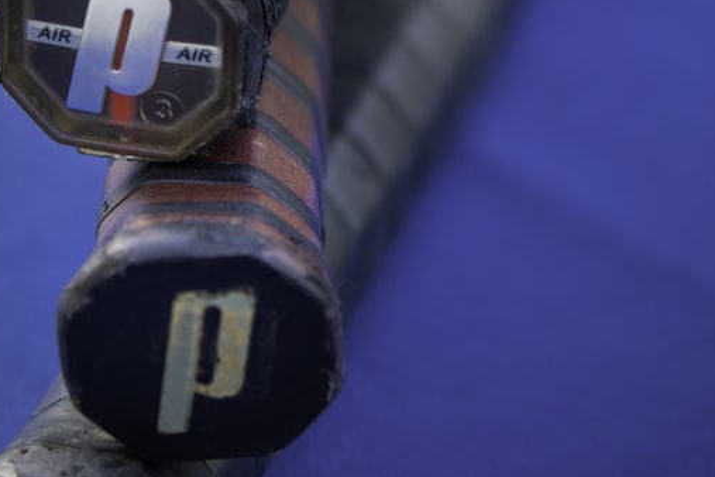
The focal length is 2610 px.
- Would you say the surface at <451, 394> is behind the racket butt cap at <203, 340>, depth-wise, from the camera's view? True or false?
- true
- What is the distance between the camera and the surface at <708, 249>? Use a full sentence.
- The surface at <708, 249> appears at a camera distance of 471 millimeters.
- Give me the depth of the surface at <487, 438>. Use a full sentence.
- From the viewpoint of this photo, the surface at <487, 438> is 419 millimeters away.
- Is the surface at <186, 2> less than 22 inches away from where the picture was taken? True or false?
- true
